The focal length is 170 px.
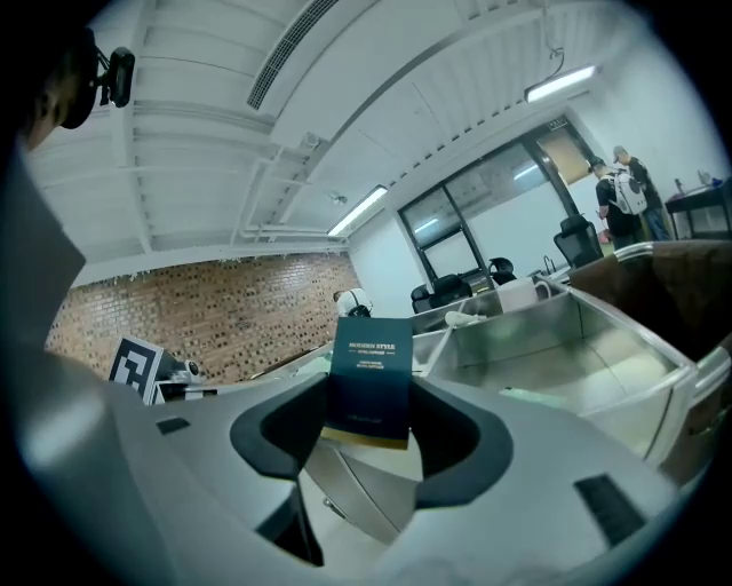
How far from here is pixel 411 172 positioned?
2.408 m

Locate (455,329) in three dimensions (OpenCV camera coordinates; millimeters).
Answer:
(154, 71, 275)

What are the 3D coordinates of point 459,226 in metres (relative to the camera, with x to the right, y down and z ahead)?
(1.495, -1.013, 2.498)

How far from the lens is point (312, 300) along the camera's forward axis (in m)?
2.780

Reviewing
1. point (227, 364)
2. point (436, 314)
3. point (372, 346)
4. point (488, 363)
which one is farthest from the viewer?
point (227, 364)

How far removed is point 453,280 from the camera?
1.718m

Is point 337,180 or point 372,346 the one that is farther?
point 337,180

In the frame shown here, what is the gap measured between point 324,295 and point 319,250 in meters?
0.880

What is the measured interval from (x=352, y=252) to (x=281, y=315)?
1993 millimetres

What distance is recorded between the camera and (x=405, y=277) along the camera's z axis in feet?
9.795

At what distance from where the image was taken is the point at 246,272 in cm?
214.9

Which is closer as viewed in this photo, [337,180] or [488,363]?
[488,363]

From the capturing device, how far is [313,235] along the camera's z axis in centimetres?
270.9

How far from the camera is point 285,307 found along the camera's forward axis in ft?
7.911

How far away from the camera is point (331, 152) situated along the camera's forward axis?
4.676 ft

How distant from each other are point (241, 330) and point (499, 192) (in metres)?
4.085

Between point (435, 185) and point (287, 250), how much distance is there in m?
2.716
